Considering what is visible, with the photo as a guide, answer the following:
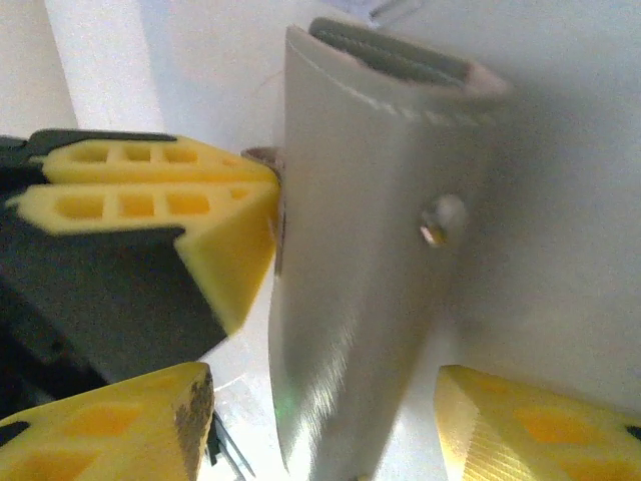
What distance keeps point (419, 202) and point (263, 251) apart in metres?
0.055

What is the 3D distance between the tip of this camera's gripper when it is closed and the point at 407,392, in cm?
3.4

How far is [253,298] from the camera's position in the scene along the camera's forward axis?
107mm

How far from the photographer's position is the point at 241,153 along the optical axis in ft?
0.516

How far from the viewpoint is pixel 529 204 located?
0.071m

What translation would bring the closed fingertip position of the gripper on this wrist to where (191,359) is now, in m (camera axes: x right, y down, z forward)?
(-0.035, -0.002, 0.011)

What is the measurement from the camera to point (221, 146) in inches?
6.73

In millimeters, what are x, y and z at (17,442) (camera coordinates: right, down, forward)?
(-45, 30, 58)

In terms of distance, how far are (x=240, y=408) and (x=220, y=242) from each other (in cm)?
20.8

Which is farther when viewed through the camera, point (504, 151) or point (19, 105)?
point (19, 105)

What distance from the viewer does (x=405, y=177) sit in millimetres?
61

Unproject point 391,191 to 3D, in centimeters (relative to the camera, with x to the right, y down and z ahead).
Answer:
(1.2, -0.8, 6.3)

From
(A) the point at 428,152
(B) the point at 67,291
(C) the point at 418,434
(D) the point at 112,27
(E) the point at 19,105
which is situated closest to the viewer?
(A) the point at 428,152

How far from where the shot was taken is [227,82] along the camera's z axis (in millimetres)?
151

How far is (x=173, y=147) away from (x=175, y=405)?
0.258 ft

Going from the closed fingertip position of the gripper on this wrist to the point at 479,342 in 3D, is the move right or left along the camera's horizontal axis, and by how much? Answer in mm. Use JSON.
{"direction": "right", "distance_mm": 35}

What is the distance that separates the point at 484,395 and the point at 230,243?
0.206ft

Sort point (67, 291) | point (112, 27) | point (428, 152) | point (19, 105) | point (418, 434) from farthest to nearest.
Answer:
point (19, 105)
point (112, 27)
point (418, 434)
point (67, 291)
point (428, 152)

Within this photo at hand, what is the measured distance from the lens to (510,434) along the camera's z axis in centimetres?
6.2

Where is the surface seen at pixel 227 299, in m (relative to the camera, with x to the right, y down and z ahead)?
(-0.023, 0.015, 0.098)

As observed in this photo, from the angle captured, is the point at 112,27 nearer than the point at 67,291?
No

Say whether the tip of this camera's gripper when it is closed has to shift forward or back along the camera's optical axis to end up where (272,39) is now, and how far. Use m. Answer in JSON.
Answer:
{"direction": "forward", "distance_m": 0.026}

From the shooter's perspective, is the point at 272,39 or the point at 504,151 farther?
the point at 272,39

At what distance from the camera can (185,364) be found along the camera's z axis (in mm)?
87

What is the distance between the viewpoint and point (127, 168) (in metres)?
0.106

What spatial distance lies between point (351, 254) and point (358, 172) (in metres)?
0.015
